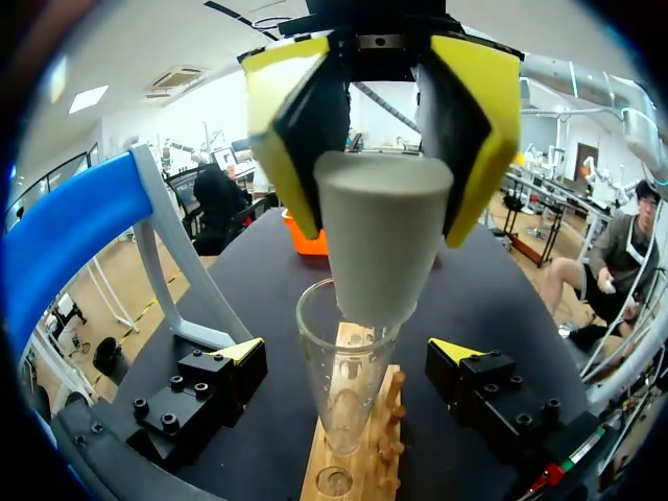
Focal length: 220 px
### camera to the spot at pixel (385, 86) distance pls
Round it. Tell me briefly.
Roughly 372 cm.

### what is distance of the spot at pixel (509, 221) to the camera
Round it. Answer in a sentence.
It's 250 cm away.

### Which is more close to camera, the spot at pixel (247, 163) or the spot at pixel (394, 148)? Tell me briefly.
Closer: the spot at pixel (247, 163)

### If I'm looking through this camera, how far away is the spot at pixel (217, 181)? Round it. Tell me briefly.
92 cm or so.

